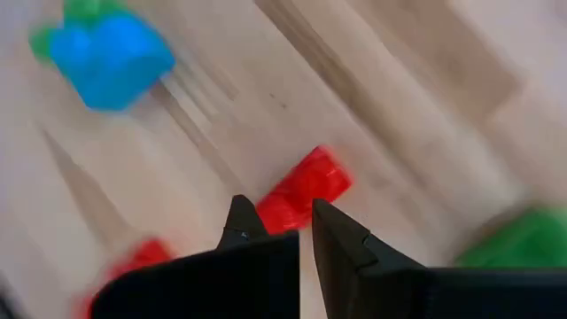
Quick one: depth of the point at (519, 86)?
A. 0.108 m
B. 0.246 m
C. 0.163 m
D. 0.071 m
C

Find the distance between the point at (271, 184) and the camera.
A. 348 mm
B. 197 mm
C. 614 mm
B

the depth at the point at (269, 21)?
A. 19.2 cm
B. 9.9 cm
A

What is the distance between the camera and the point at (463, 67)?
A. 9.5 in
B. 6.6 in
B

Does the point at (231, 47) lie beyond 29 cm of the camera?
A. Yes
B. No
B

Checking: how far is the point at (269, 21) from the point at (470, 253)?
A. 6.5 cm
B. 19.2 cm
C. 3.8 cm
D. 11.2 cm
B

